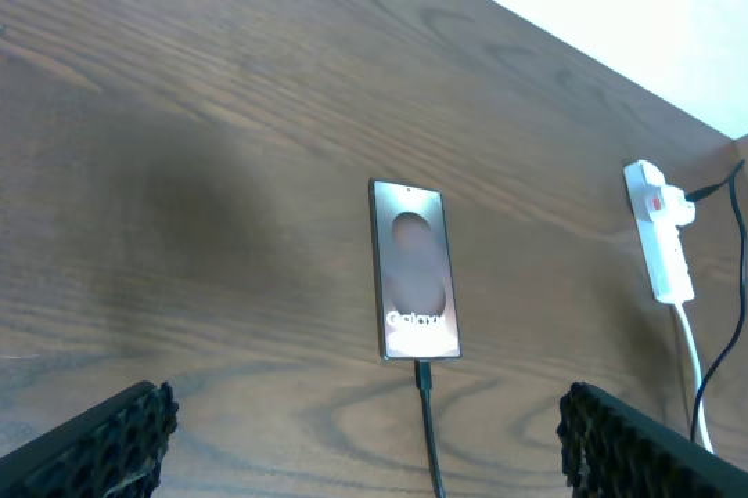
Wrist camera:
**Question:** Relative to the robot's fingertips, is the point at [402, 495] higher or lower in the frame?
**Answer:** lower

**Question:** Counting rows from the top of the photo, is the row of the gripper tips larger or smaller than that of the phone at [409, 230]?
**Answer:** larger

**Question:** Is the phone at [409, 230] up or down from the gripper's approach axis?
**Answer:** down

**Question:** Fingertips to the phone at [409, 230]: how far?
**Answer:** 32.3 centimeters

